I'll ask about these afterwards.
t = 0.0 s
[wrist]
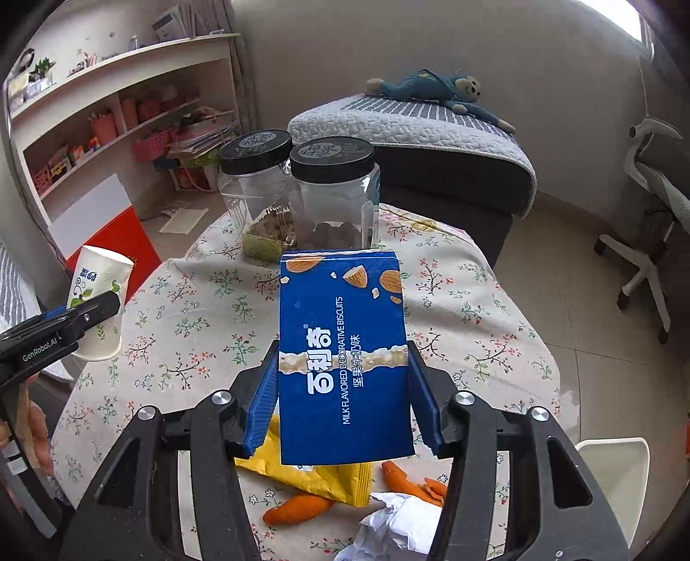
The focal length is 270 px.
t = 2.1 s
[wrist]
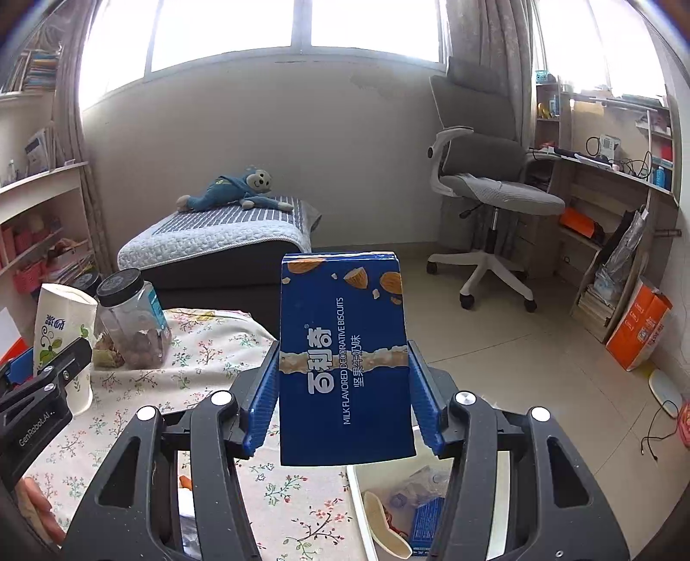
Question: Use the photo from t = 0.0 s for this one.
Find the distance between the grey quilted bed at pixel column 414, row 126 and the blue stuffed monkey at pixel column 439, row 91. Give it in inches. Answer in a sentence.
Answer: They're about 13 in apart.

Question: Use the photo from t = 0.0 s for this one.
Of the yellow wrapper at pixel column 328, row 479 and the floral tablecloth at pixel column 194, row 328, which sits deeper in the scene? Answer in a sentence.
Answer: The farther one is the floral tablecloth.

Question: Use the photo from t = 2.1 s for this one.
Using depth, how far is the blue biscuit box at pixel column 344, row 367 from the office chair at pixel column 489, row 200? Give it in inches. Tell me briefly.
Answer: Straight line: 35 in.

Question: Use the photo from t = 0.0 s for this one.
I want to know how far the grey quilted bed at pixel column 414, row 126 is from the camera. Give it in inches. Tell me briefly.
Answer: Depth: 18 in.

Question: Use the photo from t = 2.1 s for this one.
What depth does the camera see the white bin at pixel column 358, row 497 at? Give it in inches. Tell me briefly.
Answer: About 8 in.

